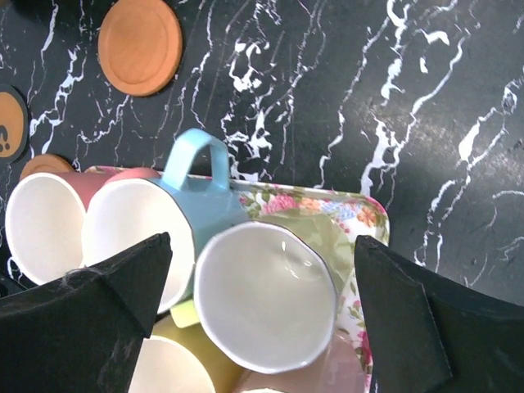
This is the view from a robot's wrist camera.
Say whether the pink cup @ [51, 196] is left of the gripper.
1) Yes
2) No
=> 1
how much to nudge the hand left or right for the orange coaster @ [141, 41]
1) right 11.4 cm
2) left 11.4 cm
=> 2
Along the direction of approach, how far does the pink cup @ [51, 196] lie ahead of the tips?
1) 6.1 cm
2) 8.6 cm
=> 2
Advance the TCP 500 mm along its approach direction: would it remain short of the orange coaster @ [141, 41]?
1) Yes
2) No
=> 2
